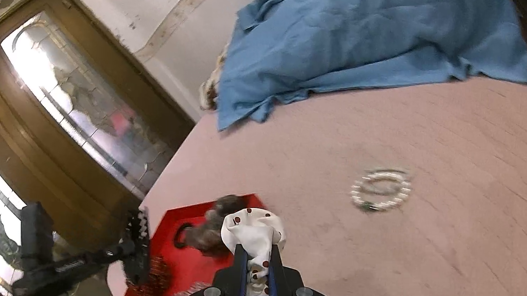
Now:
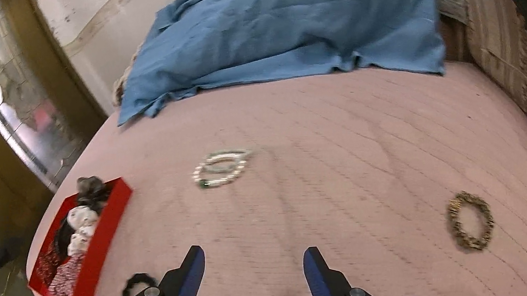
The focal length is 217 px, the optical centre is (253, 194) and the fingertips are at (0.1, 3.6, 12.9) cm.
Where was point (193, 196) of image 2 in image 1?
[357, 221]
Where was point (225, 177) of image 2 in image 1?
[392, 200]
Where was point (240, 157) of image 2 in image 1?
[402, 177]
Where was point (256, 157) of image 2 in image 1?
[416, 179]
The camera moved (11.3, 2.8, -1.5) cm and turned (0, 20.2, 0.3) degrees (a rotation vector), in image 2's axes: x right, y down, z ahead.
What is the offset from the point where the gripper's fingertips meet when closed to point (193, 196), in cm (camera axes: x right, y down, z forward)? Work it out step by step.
Same point in image 1: (357, 221)
Lens distortion: too large to triangulate
Estimated depth: about 27.5 cm
Right of the camera: about -7.8 cm
Down from the camera: about 0.3 cm
Offset = (right, down, depth) - fingertips = (-7.8, 0.3, 27.5) - (0.1, 3.6, 12.9) = (-7.9, -3.3, 14.6) cm
Would closing now pinch that exact spot? no
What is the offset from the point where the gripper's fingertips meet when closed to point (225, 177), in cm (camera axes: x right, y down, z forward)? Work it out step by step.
Same point in image 1: (392, 200)
Lens distortion: too large to triangulate
Estimated depth: about 27.5 cm
Right of the camera = (x - centre x) * depth / focal length = (225 - 253) * 27.5 / 217 = -3.5 cm
Down from the camera = (y - centre y) * depth / focal length = (177 - 194) * 27.5 / 217 = -2.2 cm
Offset = (right, down, depth) - fingertips = (-3.5, -2.2, 27.5) - (0.1, 3.6, 12.9) = (-3.6, -5.8, 14.6) cm
Would closing now pinch that exact spot? no
